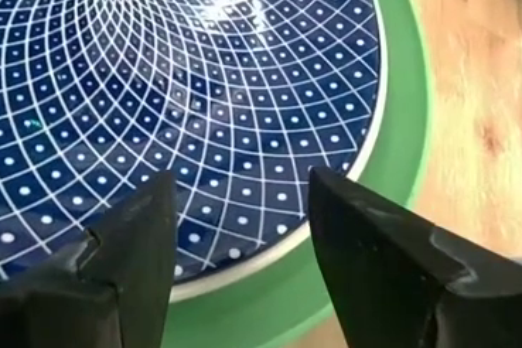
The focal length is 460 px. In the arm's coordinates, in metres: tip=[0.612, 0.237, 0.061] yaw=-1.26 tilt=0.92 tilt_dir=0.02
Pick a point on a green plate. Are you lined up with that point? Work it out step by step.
Green plate: at (235, 330)
Spot straight below the gripper: (202, 224)
Offset right in the image ≈ 0.008 m
Offset up in the image ≈ -0.027 m
Image right, in the arm's axes = (cos(yaw), sin(yaw)) = (cos(-1.26), sin(-1.26)) = (0.306, -0.952)
Image up, in the arm's axes = (-sin(yaw), cos(yaw)) = (0.952, 0.306)
Move = offset right × image right + offset up × image up = 0.008 × (0.306, -0.952) + (-0.027) × (0.952, 0.306) = (-0.023, -0.016) m
Target = tip + move = (0.612, 0.237) + (-0.023, -0.016) = (0.589, 0.221) m
Distance to move = √((-0.023)² + (-0.016)²) = 0.028 m
Lined up (within 0.02 m)? 0.028 ≥ 0.02, so no
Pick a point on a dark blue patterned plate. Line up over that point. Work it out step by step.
Dark blue patterned plate: at (47, 31)
Spot straight below the gripper: (202, 224)
Offset right in the image ≈ -0.052 m
Offset up in the image ≈ 0.059 m
Image right, in the arm's axes = (cos(yaw), sin(yaw)) = (cos(-1.26), sin(-1.26)) = (0.306, -0.952)
Image up, in the arm's axes = (-sin(yaw), cos(yaw)) = (0.952, 0.306)
Move = offset right × image right + offset up × image up = -0.052 × (0.306, -0.952) + 0.059 × (0.952, 0.306) = (0.040, 0.068) m
Target = tip + move = (0.612, 0.237) + (0.040, 0.068) = (0.652, 0.305) m
Distance to move = √(0.040² + 0.068²) = 0.079 m
Lined up before moving (within 0.02 m)? 0.079 ≥ 0.02, so no
